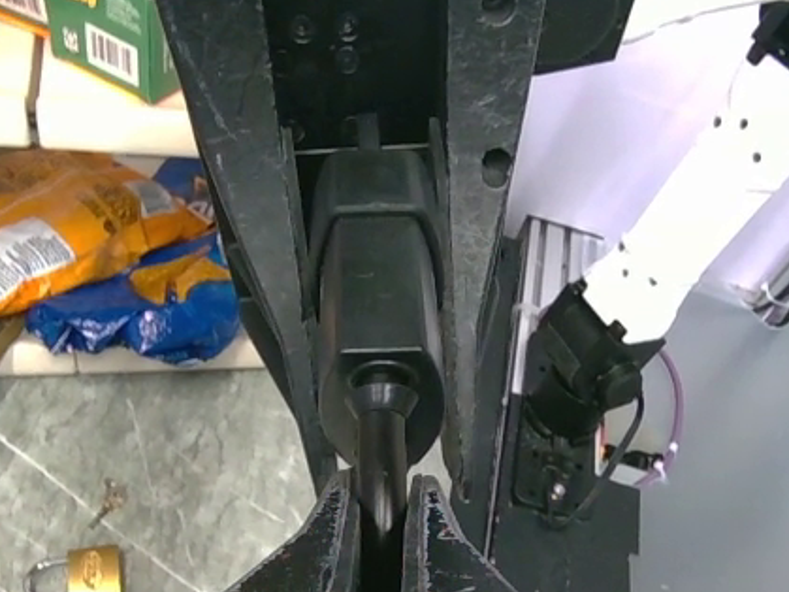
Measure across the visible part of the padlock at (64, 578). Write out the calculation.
True span ≈ 6.2 cm
Edge pixels: (23, 584), (122, 570)
Span in pixels = √((122 − 23)² + (584 − 570)²) = 100 px
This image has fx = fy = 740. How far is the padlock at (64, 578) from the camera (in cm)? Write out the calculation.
Depth = focal length × true span / span in pixels = 740 × 6.2 / 100 = 45.9 cm
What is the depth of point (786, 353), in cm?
81.9
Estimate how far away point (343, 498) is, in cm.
12.3
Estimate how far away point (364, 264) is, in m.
0.144
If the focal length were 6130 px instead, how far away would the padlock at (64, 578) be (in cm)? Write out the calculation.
Depth = focal length × true span / span in pixels = 6130 × 6.2 / 100 = 380.1 cm
